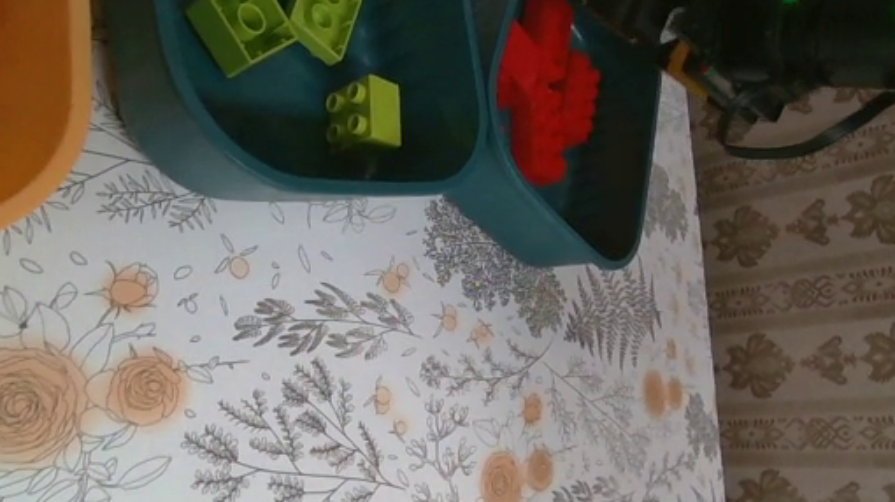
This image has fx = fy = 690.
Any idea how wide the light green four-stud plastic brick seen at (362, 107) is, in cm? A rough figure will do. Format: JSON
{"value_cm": 4}
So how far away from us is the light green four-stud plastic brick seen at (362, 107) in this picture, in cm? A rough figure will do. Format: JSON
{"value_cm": 33}
